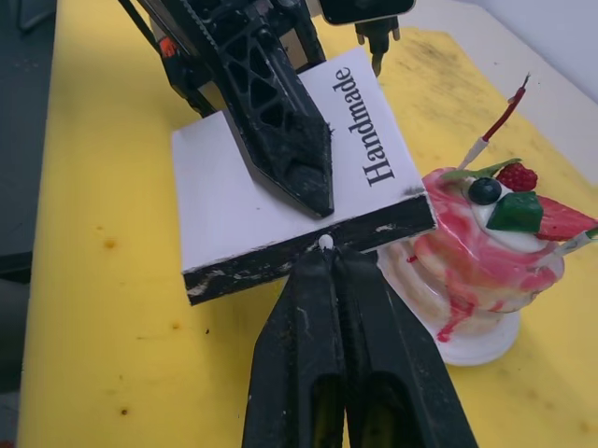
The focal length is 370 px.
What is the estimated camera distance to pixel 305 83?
0.136 m

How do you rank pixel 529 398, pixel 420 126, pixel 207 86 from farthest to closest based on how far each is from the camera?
pixel 420 126 → pixel 529 398 → pixel 207 86

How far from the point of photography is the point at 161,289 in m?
0.181

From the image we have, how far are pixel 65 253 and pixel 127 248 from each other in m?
0.028

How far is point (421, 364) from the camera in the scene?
0.063 meters

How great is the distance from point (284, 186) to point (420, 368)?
0.071 m

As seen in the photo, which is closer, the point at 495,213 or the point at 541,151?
the point at 495,213

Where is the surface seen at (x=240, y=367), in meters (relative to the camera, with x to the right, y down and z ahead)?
(-0.027, 0.068, 0.169)

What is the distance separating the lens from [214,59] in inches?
5.26

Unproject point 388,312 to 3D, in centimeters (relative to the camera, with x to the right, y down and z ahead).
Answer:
(1.7, 1.7, 6.8)

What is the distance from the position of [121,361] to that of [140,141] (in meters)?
0.143

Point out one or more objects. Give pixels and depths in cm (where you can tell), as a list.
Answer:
- matchbox (220, 205): 12.7 cm
- match (325, 243): 10.8 cm
- red candle (499, 120)

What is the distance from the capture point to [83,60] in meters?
0.275

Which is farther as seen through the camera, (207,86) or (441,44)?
(441,44)

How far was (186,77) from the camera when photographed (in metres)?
0.142

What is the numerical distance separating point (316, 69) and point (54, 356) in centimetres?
15.9

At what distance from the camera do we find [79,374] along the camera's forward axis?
0.150m

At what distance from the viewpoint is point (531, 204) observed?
16.1 centimetres
